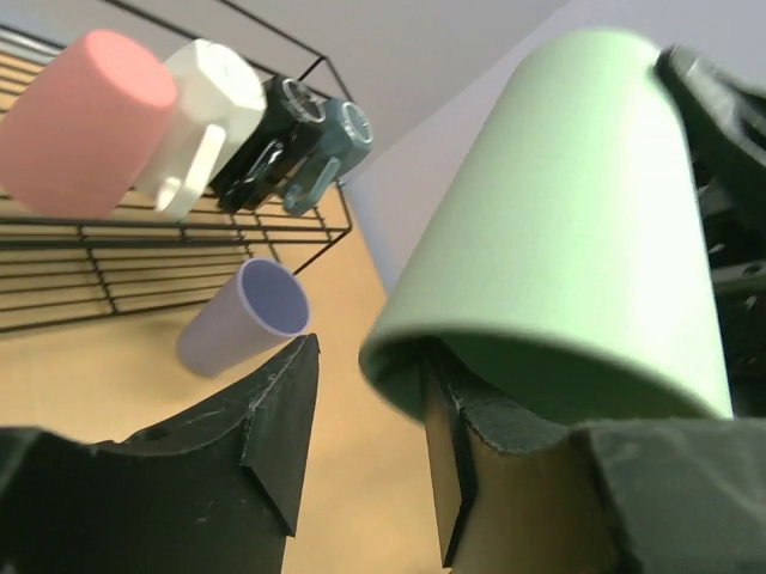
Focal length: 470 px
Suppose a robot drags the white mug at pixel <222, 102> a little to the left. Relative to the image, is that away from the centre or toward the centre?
Away from the centre.
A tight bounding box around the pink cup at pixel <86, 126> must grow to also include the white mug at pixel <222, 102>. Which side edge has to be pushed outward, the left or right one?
Right.
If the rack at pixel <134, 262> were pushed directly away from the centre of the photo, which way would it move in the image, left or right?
Left.
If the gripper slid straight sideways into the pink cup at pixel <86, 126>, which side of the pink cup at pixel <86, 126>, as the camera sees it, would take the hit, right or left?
Right.
